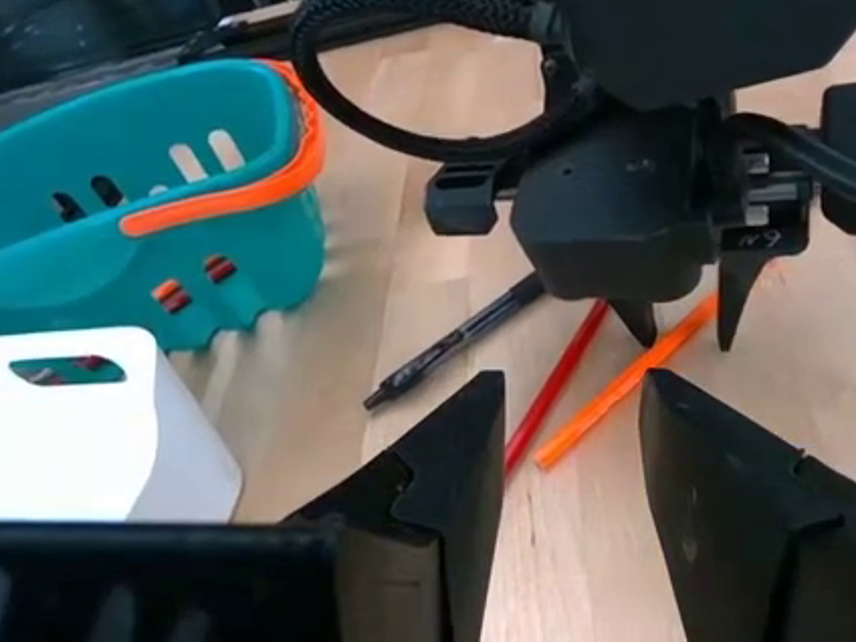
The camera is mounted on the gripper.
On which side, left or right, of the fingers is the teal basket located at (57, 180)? left
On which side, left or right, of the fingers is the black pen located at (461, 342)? left
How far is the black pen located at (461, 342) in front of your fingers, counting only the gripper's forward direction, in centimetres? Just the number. 19.3
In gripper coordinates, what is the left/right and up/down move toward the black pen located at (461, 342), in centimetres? left 3.8, down 7.9
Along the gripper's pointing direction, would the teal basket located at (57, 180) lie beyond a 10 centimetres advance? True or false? true
